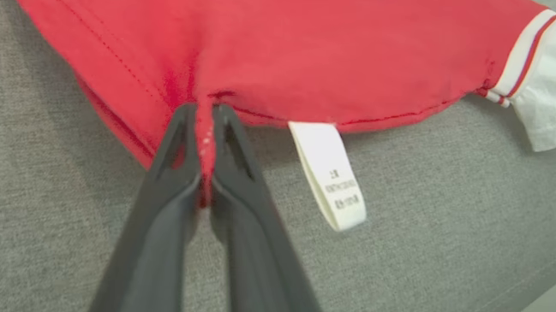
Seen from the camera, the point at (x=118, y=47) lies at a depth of 15 cm.
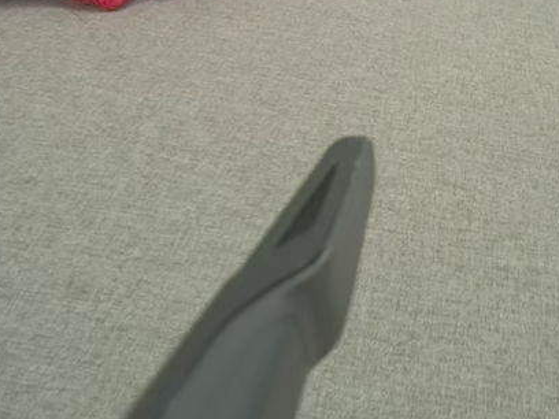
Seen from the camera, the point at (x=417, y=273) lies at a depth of 23 cm.
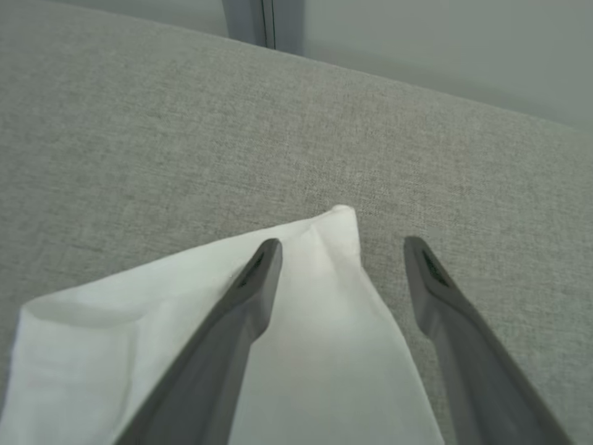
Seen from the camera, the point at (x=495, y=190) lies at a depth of 16 cm.
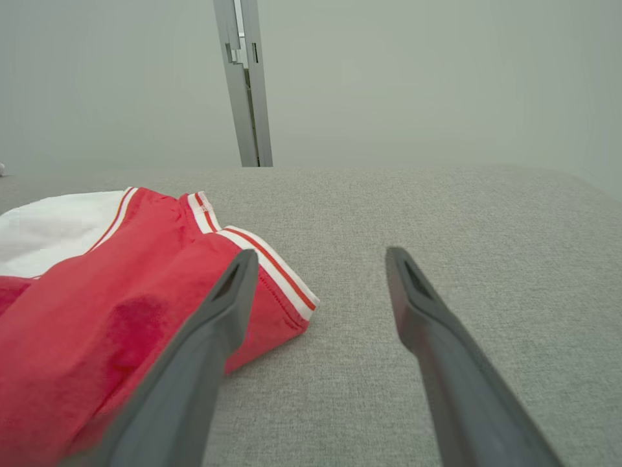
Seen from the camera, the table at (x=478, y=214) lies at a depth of 33 cm.
